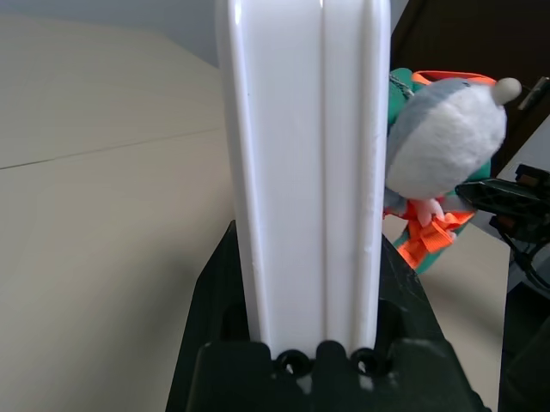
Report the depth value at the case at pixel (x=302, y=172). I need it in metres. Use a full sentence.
Measured from the camera, the case at pixel (x=302, y=172) is 0.061 m away.
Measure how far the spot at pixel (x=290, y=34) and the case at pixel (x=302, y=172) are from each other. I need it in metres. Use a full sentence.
The Euclidean distance from the spot at pixel (x=290, y=34) to the case at pixel (x=302, y=172) measures 0.023 m.
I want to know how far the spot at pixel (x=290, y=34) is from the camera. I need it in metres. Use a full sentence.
The photo places the spot at pixel (x=290, y=34) at a depth of 0.054 m.
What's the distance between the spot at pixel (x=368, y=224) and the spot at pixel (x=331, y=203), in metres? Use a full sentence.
The distance of the spot at pixel (x=368, y=224) from the spot at pixel (x=331, y=203) is about 0.008 m.
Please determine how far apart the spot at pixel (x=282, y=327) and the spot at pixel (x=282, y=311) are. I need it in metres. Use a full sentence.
The Euclidean distance from the spot at pixel (x=282, y=327) to the spot at pixel (x=282, y=311) measures 0.004 m.
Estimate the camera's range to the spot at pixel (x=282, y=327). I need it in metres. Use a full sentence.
The estimated depth of the spot at pixel (x=282, y=327) from the camera is 0.068 m.
